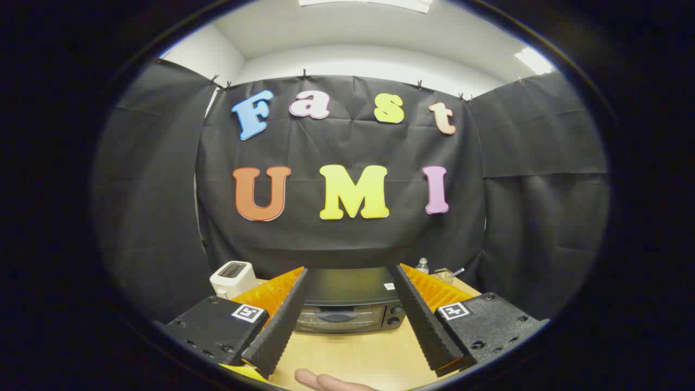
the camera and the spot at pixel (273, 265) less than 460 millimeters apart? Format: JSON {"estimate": false}
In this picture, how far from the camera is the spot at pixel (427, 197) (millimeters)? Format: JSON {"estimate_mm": 878}
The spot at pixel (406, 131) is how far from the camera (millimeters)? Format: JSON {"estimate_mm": 922}
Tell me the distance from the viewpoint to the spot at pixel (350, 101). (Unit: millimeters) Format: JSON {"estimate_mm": 871}
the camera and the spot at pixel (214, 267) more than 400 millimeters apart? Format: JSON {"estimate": true}
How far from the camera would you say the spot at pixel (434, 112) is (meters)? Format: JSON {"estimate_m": 0.942}
